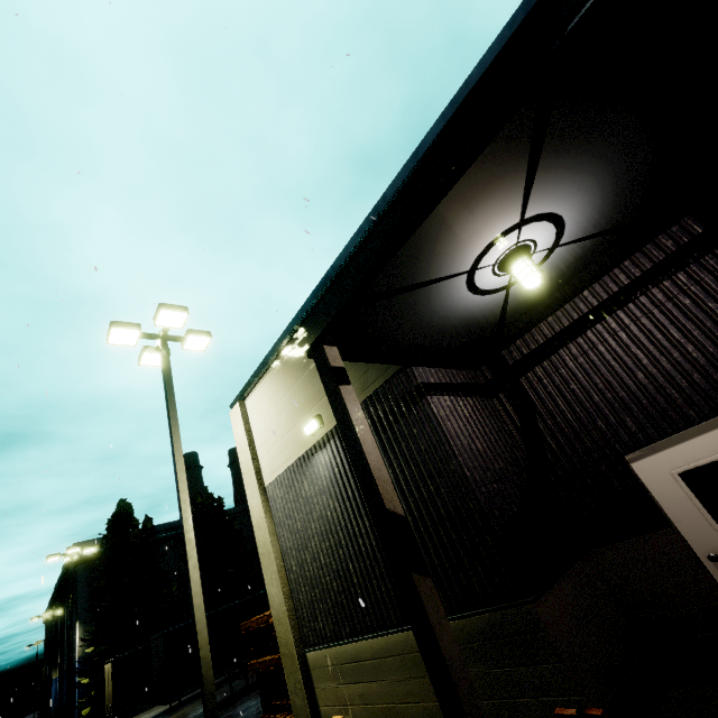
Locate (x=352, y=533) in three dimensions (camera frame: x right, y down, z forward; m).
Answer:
(-0.11, 3.19, 6.57)

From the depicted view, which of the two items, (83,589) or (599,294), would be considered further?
(83,589)

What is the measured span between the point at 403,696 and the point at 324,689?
2.23 meters

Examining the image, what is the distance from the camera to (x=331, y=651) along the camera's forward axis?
6.80m

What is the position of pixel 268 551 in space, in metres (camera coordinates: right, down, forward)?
(-2.10, 4.47, 8.34)

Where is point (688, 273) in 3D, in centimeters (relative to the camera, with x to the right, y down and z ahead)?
(449, -117, 489)

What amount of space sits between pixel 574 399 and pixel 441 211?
429 centimetres

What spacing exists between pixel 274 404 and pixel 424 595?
256 inches

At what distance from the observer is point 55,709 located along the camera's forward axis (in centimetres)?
5100

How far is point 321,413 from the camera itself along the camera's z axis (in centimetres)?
749

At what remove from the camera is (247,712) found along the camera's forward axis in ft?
43.1

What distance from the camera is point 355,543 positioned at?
651 cm

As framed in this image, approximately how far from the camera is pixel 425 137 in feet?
18.6

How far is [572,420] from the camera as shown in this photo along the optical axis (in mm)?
5816

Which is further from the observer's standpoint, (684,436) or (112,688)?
(112,688)

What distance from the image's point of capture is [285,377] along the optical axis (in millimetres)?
8625

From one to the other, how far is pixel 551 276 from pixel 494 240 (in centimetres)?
168

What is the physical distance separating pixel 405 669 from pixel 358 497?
2.57 meters

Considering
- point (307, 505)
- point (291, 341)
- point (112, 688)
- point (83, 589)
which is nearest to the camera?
point (307, 505)

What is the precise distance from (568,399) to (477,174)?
4.38 metres

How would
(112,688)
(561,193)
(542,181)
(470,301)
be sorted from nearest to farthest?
1. (542,181)
2. (561,193)
3. (470,301)
4. (112,688)

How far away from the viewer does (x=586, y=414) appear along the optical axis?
5.68 m

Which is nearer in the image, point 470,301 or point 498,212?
point 498,212
